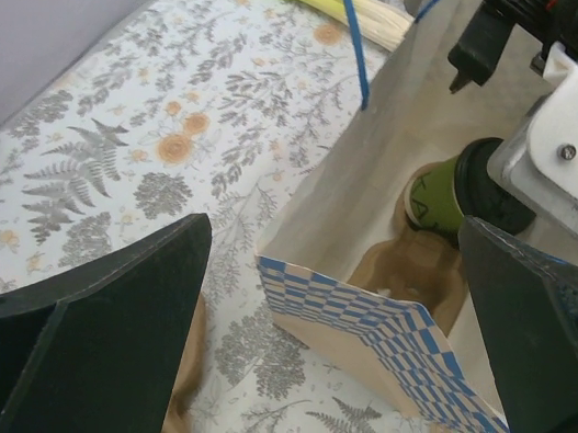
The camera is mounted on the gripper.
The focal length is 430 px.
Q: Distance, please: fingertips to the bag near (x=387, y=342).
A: About 14 centimeters.
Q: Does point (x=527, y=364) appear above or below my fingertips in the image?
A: Below.
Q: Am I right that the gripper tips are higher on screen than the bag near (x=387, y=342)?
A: Yes.
